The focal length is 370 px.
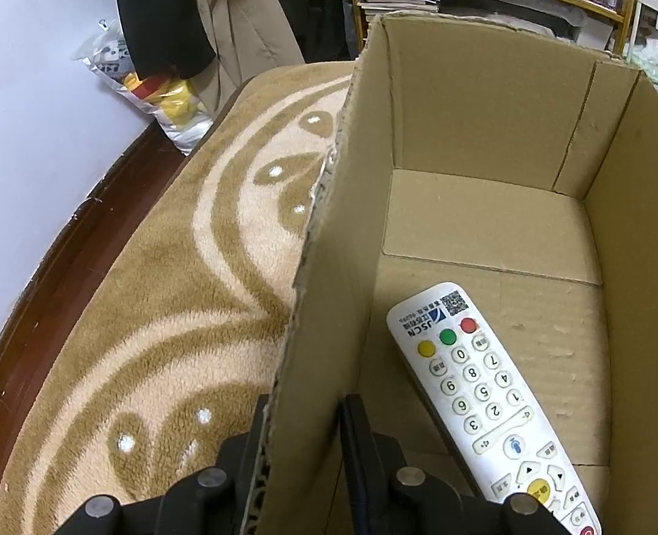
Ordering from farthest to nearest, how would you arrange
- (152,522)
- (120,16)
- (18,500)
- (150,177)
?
(150,177), (120,16), (18,500), (152,522)

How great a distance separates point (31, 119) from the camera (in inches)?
24.59

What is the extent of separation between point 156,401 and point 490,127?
24.5 cm

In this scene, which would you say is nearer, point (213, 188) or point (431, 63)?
point (431, 63)

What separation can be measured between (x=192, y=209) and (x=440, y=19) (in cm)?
21.6

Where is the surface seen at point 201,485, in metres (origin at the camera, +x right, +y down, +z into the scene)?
(-0.027, 0.045, 0.065)

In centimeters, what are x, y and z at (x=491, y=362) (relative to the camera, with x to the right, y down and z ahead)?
(6.9, 3.9, 14.4)

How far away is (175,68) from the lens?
2.425 feet

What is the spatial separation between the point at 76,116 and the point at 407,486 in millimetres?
1050

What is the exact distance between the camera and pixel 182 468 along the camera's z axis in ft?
0.532

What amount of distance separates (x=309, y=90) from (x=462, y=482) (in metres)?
0.353

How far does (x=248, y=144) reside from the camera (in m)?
0.310

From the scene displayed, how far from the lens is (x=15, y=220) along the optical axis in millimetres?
668

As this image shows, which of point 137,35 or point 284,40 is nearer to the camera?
point 137,35

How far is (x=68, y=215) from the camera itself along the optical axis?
826mm

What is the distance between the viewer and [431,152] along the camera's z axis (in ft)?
0.708

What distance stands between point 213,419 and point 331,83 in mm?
324

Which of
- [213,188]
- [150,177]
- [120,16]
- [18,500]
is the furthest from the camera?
[150,177]

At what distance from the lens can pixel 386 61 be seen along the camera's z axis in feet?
0.537

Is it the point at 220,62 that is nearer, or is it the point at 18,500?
the point at 18,500

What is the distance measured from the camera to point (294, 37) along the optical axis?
79.8cm

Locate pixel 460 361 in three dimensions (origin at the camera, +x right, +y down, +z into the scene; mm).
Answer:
(55, 38, 145)

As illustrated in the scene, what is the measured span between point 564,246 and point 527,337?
68 mm
